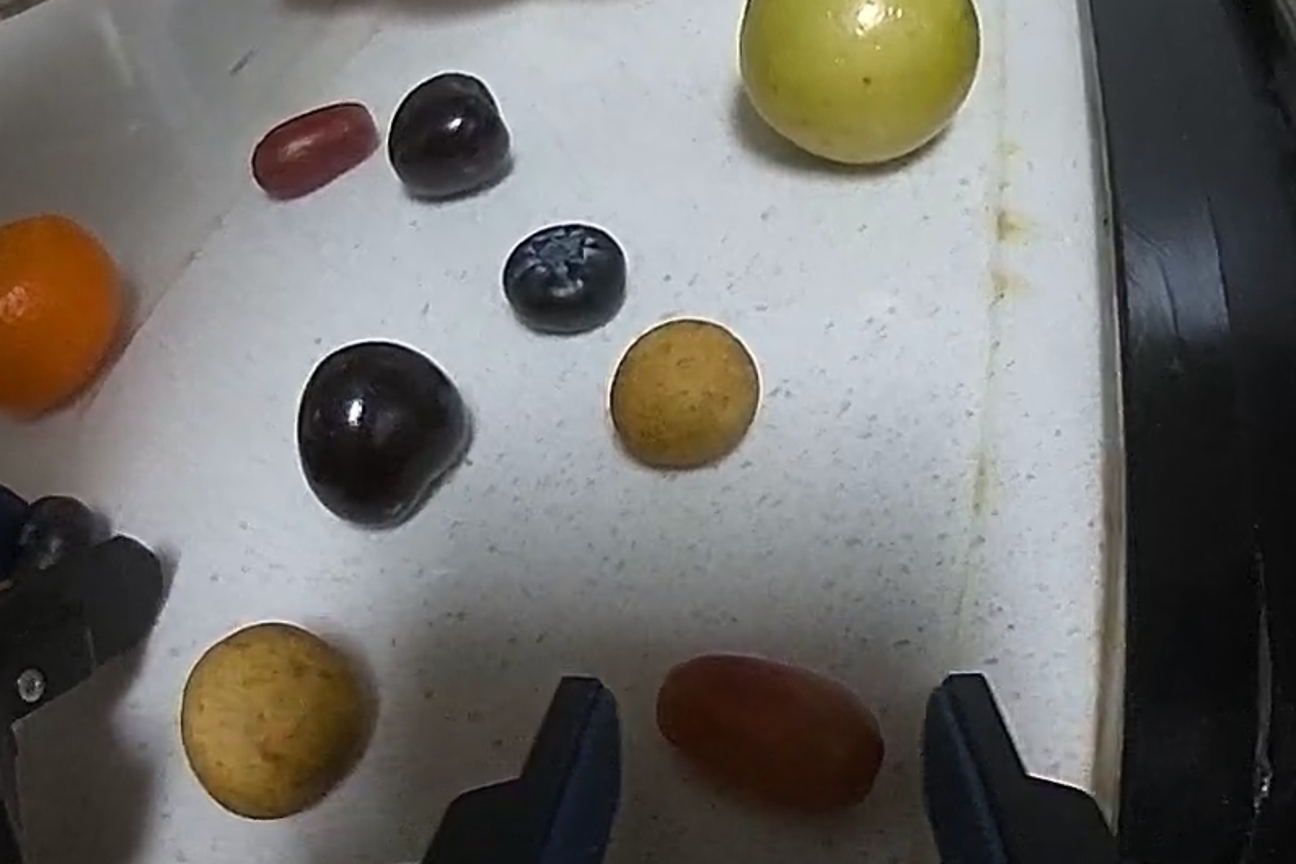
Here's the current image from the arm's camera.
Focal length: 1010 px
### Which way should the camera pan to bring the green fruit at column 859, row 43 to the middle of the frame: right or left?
right

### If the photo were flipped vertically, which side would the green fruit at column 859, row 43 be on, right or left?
right

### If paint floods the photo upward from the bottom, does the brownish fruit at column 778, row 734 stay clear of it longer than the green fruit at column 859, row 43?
no

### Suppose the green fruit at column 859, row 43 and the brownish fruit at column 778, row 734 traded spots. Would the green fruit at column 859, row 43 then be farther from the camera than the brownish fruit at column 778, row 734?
no

